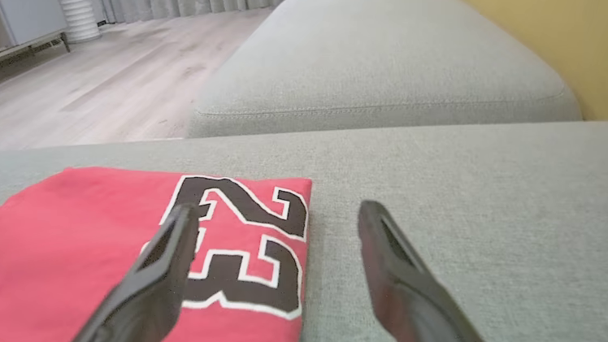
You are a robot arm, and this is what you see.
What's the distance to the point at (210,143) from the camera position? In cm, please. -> 39.4 centimeters.
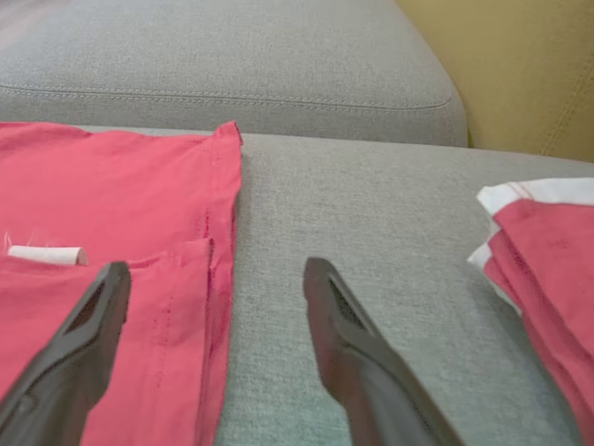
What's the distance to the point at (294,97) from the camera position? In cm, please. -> 44.2 centimeters.
